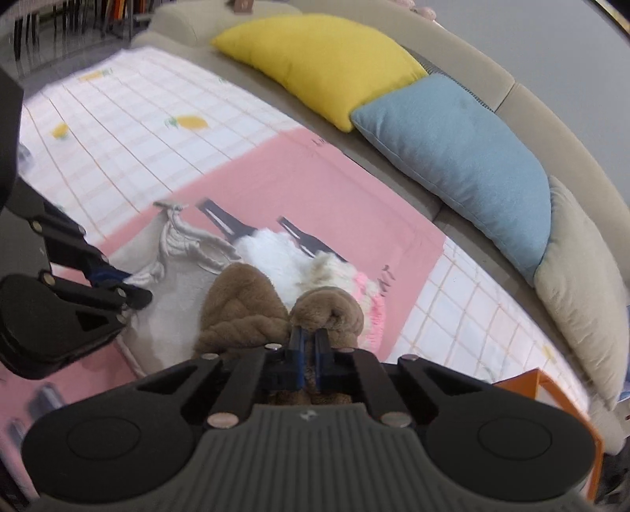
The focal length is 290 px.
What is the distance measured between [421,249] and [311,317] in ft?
0.942

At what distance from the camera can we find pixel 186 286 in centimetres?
19.9

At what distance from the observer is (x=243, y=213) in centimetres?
32.1

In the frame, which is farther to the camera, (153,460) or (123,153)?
(123,153)

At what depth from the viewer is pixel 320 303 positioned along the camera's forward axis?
144mm

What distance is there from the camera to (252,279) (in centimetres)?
15.7

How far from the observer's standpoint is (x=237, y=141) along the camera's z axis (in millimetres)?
385

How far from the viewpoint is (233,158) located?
36.4cm

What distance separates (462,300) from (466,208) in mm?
168

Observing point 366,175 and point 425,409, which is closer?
point 425,409

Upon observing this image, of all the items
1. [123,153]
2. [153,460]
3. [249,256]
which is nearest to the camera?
[153,460]

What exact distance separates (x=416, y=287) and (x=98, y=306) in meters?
0.326

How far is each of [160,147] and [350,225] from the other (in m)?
0.274

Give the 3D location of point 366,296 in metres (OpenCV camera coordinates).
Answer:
(0.051, 0.027, 0.265)

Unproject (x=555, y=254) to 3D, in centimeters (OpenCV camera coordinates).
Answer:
(43.2, -2.0, 38.8)

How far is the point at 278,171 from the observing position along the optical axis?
0.375m

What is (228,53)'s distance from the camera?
52.9 centimetres

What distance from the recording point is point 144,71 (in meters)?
0.436

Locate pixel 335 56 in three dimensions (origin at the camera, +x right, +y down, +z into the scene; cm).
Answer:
(4.8, -39.4, 45.6)

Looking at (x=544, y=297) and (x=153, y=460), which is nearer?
(x=153, y=460)

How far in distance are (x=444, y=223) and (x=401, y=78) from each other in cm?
32.4

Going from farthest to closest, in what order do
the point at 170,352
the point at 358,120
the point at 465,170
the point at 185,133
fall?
the point at 358,120
the point at 465,170
the point at 185,133
the point at 170,352

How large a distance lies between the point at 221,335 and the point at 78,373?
0.544ft
